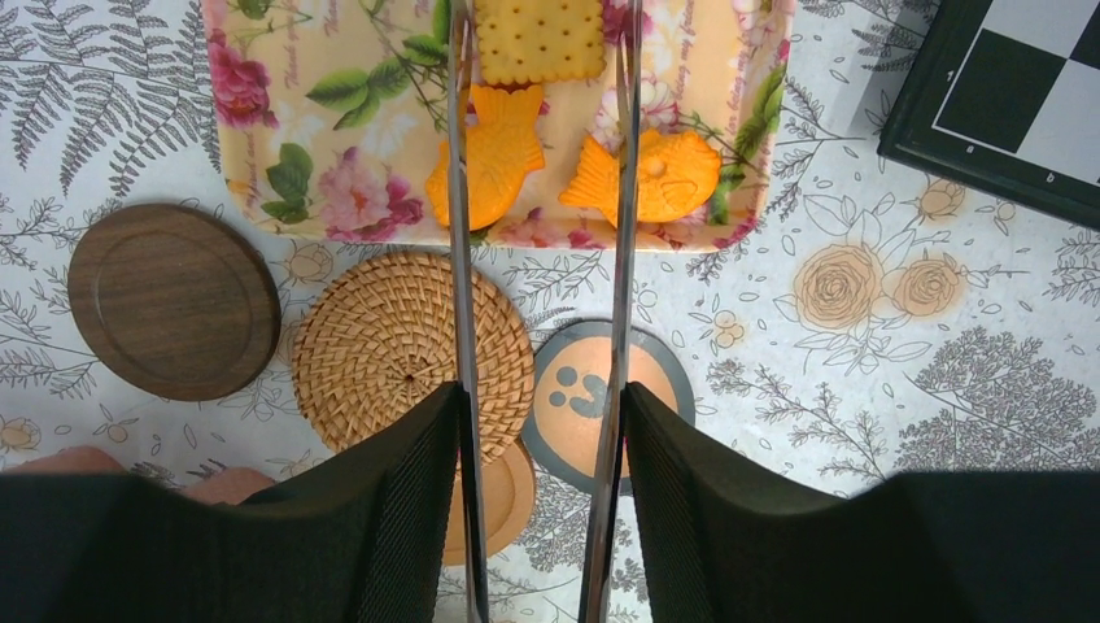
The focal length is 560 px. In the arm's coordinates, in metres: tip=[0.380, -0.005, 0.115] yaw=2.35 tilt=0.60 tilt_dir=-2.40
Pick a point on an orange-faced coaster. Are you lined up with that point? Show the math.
Orange-faced coaster: pixel (563, 422)
Where the gripper would land if lowered straight down: (542, 298)
Gap right in the picture ~ 0.010 m
Gap up in the picture ~ -0.061 m
Picture right, in the arm's axes = (cos(yaw), sin(yaw)) = (cos(2.35), sin(2.35)) = (-0.703, 0.711)
Picture up, in the arm's axes = (-sin(yaw), cos(yaw)) = (-0.711, -0.703)
Move = gap right * picture right + gap up * picture up = 0.010 * (-0.703, 0.711) + (-0.061) * (-0.711, -0.703) = (0.036, 0.050) m
New position = tip + move = (0.380, -0.005) + (0.036, 0.050) = (0.416, 0.045) m
Distance to move = sqrt(0.036**2 + 0.050**2) = 0.062 m
Lined up (within 0.02 m)? 0.062 >= 0.02, so no
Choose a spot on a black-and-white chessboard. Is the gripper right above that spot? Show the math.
Black-and-white chessboard: pixel (995, 117)
Where the gripper would land if lowered straight down: (542, 298)
Gap right in the picture ~ 0.171 m
Gap up in the picture ~ 0.075 m
Picture right, in the arm's axes = (cos(yaw), sin(yaw)) = (cos(2.35), sin(2.35)) = (-0.703, 0.711)
Picture up, in the arm's axes = (-sin(yaw), cos(yaw)) = (-0.711, -0.703)
Move = gap right * picture right + gap up * picture up = 0.171 * (-0.703, 0.711) + 0.075 * (-0.711, -0.703) = (-0.174, 0.069) m
New position = tip + move = (0.380, -0.005) + (-0.174, 0.069) = (0.206, 0.064) m
Distance to move = sqrt((-0.174)**2 + 0.069**2) = 0.187 m
Lined up (within 0.02 m)? 0.187 >= 0.02, so no
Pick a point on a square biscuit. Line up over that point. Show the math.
Square biscuit: pixel (540, 38)
Where the gripper would land if lowered straight down: (542, 298)
Gap right in the picture ~ -0.001 m
Gap up in the picture ~ 0.102 m
Picture right, in the arm's axes = (cos(yaw), sin(yaw)) = (cos(2.35), sin(2.35)) = (-0.703, 0.711)
Picture up, in the arm's axes = (-sin(yaw), cos(yaw)) = (-0.711, -0.703)
Move = gap right * picture right + gap up * picture up = -0.001 * (-0.703, 0.711) + 0.102 * (-0.711, -0.703) = (-0.072, -0.072) m
New position = tip + move = (0.380, -0.005) + (-0.072, -0.072) = (0.308, -0.077) m
Distance to move = sqrt((-0.072)**2 + (-0.072)**2) = 0.102 m
Already lined up (within 0.02 m)? 0.102 >= 0.02, so no
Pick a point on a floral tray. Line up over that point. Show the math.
Floral tray: pixel (326, 65)
Where the gripper would land if lowered straight down: (542, 298)
Gap right in the picture ~ -0.084 m
Gap up in the picture ~ 0.094 m
Picture right, in the arm's axes = (cos(yaw), sin(yaw)) = (cos(2.35), sin(2.35)) = (-0.703, 0.711)
Picture up, in the arm's axes = (-sin(yaw), cos(yaw)) = (-0.711, -0.703)
Move = gap right * picture right + gap up * picture up = -0.084 * (-0.703, 0.711) + 0.094 * (-0.711, -0.703) = (-0.008, -0.126) m
New position = tip + move = (0.380, -0.005) + (-0.008, -0.126) = (0.372, -0.131) m
Distance to move = sqrt((-0.008)**2 + (-0.126)**2) = 0.126 m
Already lined up (within 0.02 m)? 0.126 >= 0.02, so no
